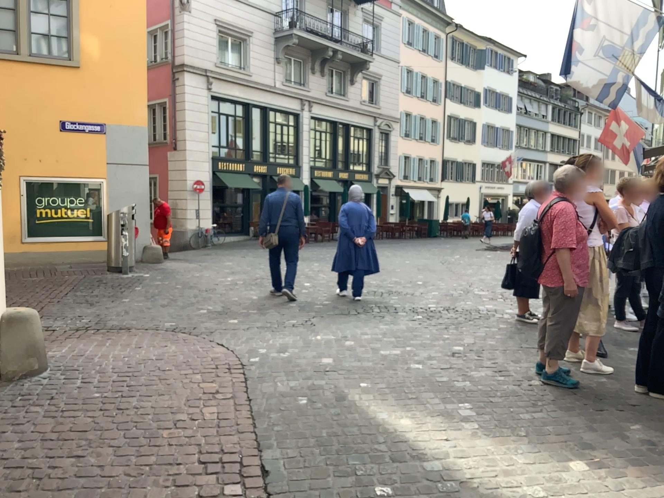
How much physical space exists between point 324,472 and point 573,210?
247cm

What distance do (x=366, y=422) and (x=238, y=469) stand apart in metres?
0.88

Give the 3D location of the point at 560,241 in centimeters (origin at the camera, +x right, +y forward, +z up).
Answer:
(162, 386, 6)

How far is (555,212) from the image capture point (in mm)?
3865

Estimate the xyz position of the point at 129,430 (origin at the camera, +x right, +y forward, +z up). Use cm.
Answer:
(-114, 323, -105)

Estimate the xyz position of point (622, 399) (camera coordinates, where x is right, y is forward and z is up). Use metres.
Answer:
(1.95, 3.67, -0.99)

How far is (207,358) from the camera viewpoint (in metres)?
4.67

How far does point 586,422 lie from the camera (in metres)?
3.30

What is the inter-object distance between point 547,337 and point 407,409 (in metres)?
1.27

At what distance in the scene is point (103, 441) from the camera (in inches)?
121

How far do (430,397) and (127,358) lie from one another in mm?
2482

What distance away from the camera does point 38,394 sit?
3.72 meters

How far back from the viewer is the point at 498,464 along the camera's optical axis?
2809mm

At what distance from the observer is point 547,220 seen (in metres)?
3.95

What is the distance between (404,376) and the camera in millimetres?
4184

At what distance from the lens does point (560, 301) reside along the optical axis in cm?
395
